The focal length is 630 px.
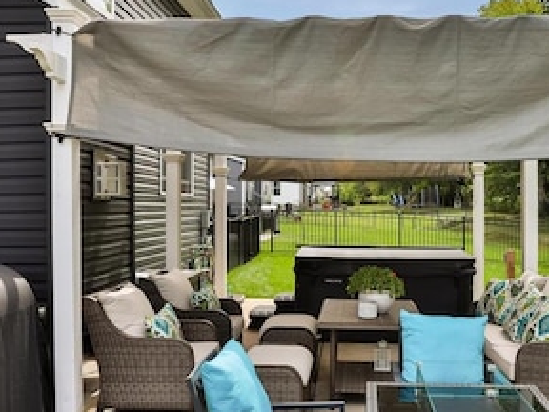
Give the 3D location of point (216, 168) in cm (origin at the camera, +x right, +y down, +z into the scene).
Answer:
(-78, -53, 909)

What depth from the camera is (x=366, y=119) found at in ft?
13.4

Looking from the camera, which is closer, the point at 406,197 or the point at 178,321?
the point at 178,321

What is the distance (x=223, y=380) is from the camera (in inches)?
114

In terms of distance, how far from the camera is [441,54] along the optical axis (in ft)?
13.0

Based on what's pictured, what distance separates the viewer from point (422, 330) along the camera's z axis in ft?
14.1

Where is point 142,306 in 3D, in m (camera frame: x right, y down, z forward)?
(-1.08, 0.84, 5.52)

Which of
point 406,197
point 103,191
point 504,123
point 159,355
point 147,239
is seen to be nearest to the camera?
point 504,123

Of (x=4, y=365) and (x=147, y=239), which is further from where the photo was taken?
(x=147, y=239)

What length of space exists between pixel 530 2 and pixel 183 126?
1743 cm

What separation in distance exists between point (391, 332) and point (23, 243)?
321 centimetres

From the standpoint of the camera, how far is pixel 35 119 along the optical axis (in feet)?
18.0

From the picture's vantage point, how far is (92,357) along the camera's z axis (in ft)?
24.4

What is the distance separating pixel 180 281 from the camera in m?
6.78

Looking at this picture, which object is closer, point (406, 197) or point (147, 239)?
point (147, 239)

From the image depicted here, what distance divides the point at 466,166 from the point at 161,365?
6723 millimetres

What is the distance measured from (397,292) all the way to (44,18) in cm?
419

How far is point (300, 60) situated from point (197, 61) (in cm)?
69

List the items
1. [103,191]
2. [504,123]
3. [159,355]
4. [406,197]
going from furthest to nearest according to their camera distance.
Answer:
[406,197] > [103,191] > [159,355] > [504,123]

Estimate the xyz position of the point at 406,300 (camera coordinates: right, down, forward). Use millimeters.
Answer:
(1576, 1111, 7262)

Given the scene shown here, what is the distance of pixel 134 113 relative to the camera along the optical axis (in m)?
4.39

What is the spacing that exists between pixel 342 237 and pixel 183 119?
57.3 feet

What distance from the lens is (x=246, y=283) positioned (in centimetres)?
1358
